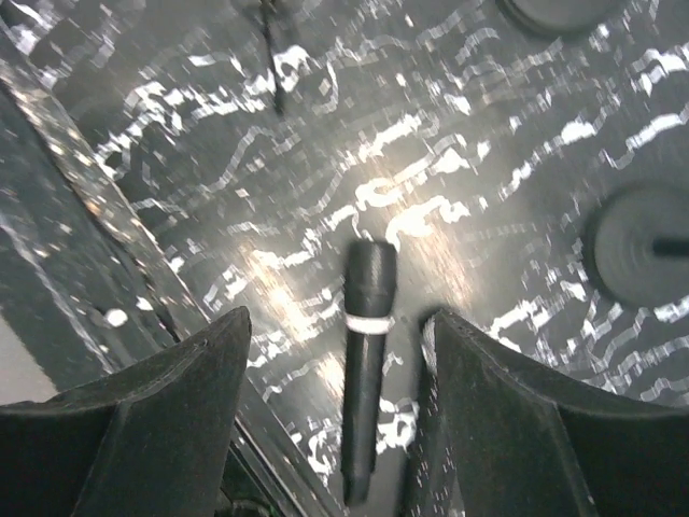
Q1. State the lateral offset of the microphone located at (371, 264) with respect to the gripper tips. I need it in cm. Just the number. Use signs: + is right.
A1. 2.2

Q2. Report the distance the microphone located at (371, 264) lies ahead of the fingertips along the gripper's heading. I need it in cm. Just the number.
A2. 13.3

